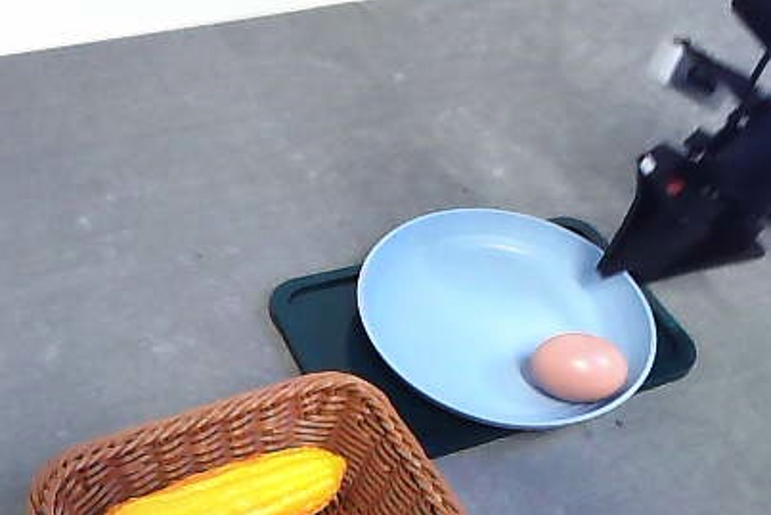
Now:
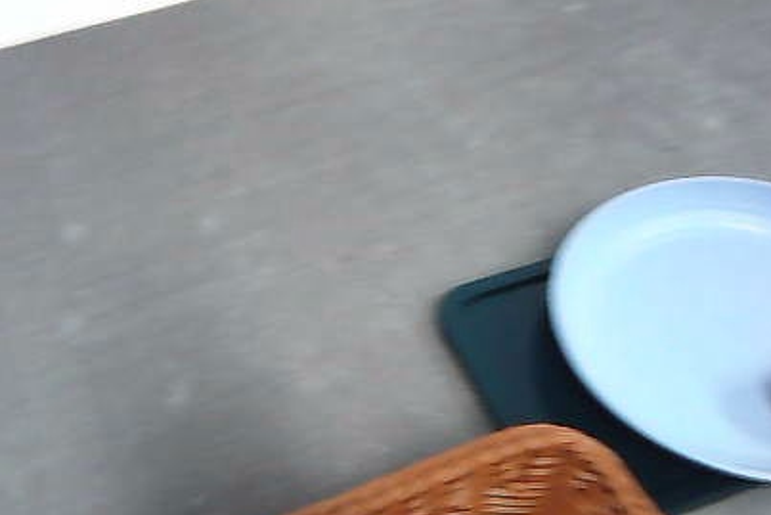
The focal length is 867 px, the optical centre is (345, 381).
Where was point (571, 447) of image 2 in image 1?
[354, 387]
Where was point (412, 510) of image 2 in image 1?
[232, 430]
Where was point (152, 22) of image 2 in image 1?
[44, 57]
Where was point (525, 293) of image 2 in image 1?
[341, 289]
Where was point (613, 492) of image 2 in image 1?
[382, 421]
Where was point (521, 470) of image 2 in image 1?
[318, 405]
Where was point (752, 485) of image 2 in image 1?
[500, 432]
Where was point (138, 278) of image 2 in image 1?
[22, 261]
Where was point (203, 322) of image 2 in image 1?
[76, 298]
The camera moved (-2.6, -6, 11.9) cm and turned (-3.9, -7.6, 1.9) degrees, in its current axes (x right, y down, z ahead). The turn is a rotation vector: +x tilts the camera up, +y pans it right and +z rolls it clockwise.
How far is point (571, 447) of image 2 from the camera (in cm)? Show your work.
Match in image 1: (354, 387)
Lens distortion: small
Without the rotation = (354, 387) rotated by (3.9, 7.6, -1.9) degrees = (469, 325)
Disparity in y = 325 - 447 = -122 px
Pixels from centre = 325 - 381 = -56 px
Depth = (focal length * move down - pixels from centre * move ahead) / disparity = (867 * (-6) - (-56) * 11.9) / (-122) = (-5202 - (-666.4)) / (-122) = -4535.6 / (-122) = 37.2 cm
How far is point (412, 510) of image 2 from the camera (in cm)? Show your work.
Match in image 1: (232, 430)
Lens distortion: small
Without the rotation = (232, 430) rotated by (3.9, 7.6, -1.9) degrees = (348, 372)
Disparity in y = 372 - 510 = -138 px
Pixels from centre = 372 - 381 = -9 px
Depth = (focal length * move down - pixels from centre * move ahead) / disparity = (867 * (-6) - (-9) * 11.9) / (-138) = (-5202 - (-107.1)) / (-138) = -5094.9 / (-138) = 36.9 cm
